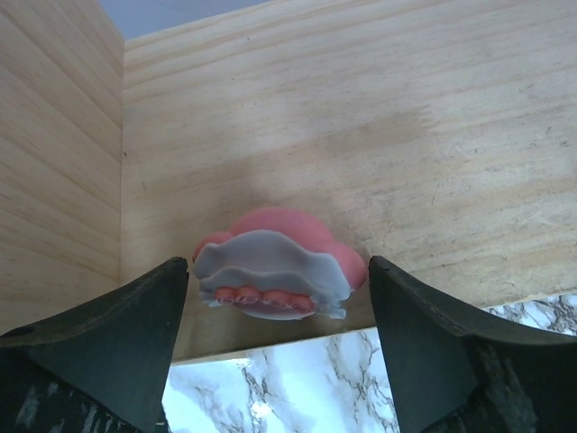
**how far sideways is the pink toy at x=279, y=266 from the tool tip
Give it in mm.**
Right: 3 mm

